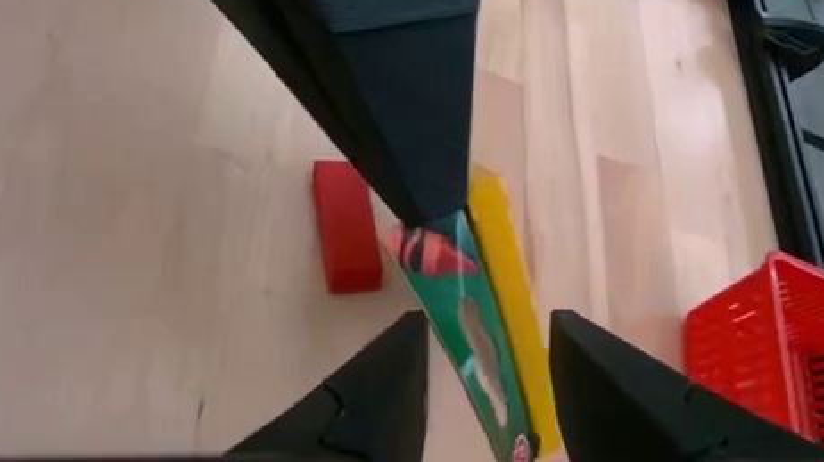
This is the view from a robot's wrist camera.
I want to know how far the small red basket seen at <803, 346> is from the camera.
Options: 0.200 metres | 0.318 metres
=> 0.318 metres
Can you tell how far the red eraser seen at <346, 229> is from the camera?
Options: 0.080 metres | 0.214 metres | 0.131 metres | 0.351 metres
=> 0.214 metres
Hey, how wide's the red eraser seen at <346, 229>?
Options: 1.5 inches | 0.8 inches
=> 0.8 inches
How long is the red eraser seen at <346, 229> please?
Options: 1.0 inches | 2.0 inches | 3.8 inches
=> 2.0 inches
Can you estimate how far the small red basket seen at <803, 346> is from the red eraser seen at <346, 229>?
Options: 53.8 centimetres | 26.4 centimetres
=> 26.4 centimetres
